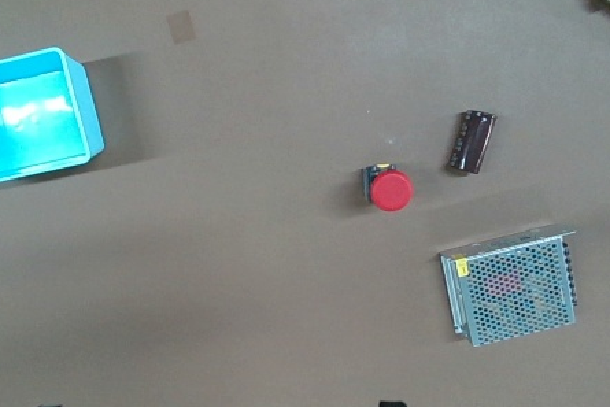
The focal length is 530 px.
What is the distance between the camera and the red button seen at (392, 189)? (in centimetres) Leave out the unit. 49.4
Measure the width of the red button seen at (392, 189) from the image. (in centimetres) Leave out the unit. 4.0
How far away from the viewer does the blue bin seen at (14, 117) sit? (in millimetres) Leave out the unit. 566
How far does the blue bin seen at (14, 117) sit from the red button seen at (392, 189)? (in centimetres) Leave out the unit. 40.1
